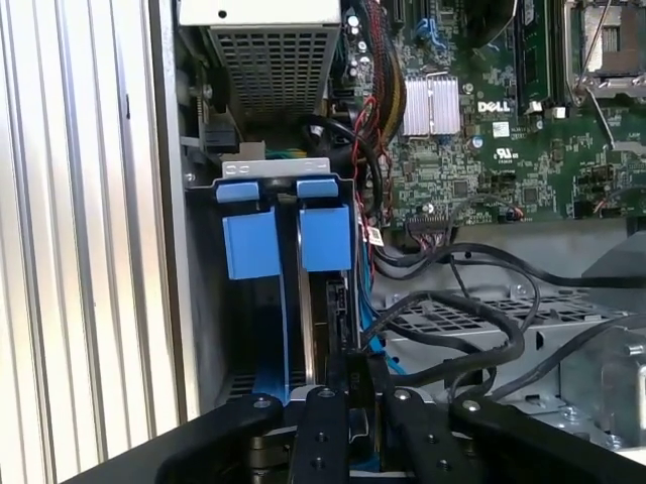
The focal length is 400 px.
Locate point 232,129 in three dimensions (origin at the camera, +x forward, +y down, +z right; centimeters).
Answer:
(18.0, -5.3, -4.0)

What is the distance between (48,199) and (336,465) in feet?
1.026

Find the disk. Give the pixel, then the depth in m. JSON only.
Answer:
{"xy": [338, 304], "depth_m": 0.173}

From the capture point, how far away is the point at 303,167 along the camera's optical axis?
16.5cm

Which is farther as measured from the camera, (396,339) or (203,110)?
(396,339)

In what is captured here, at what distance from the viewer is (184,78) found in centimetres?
16.2

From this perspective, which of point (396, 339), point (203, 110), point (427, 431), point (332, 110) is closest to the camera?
point (427, 431)

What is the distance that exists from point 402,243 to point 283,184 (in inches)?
6.58

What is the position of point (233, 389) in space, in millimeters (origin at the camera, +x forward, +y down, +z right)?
(220, 78, -49)

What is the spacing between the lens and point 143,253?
12.04 inches

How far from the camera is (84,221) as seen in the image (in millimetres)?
300

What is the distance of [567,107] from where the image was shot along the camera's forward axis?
1.006 ft

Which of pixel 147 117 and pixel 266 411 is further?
pixel 147 117

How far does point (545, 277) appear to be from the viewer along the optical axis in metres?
0.317

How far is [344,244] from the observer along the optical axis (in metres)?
0.168

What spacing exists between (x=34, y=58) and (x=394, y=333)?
325 mm

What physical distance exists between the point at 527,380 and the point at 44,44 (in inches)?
15.82

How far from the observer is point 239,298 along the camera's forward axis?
11.30 inches
